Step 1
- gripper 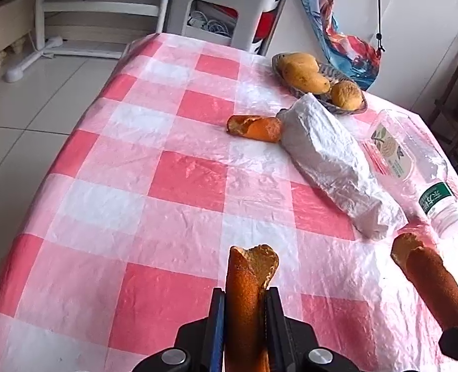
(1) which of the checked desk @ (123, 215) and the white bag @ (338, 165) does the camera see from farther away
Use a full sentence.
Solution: Depth comparison of the checked desk @ (123, 215) and the white bag @ (338, 165): the farther is the white bag.
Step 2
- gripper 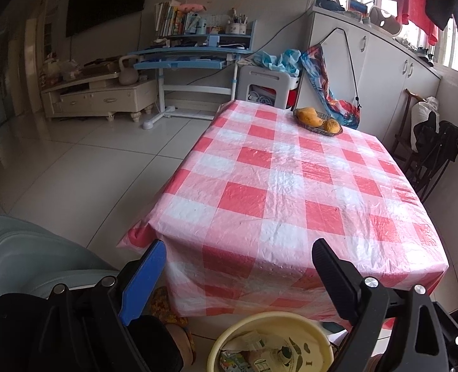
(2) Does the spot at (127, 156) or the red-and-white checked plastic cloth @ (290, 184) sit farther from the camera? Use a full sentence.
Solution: Comparing the red-and-white checked plastic cloth @ (290, 184) and the spot at (127, 156), the more distant object is the spot at (127, 156).
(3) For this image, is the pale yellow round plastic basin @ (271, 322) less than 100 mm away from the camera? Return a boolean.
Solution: False
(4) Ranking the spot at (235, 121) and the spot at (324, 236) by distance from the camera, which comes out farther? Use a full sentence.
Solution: Between the spot at (235, 121) and the spot at (324, 236), the more distant from the lens is the spot at (235, 121).
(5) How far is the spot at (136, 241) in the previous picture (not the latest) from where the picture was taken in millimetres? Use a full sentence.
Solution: The distance from the camera to the spot at (136, 241) in the previous picture (not the latest) is 185 mm.
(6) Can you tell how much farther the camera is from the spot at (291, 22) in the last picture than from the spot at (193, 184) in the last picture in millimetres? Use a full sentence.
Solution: The spot at (291, 22) in the last picture is farther from the camera than the spot at (193, 184) in the last picture by 741 mm.
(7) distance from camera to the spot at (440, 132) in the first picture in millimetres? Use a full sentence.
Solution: The distance from the camera to the spot at (440, 132) in the first picture comes out to 1313 mm.
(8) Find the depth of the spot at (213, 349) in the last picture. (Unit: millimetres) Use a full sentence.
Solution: The spot at (213, 349) in the last picture is at a depth of 230 mm.
